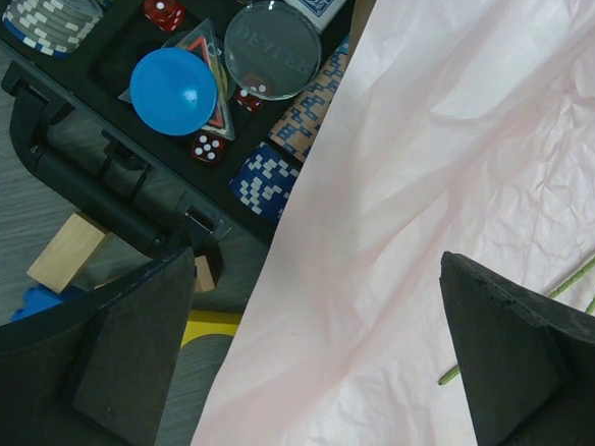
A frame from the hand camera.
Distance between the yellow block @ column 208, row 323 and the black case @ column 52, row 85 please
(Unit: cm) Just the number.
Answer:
17.7
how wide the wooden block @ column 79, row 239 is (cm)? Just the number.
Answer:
2.6
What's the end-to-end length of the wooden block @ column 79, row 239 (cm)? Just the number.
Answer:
5.1
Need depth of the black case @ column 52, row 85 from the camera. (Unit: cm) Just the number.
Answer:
25.0
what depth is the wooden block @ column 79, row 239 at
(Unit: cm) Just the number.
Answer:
28.5
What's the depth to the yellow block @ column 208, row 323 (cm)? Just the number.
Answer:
30.4
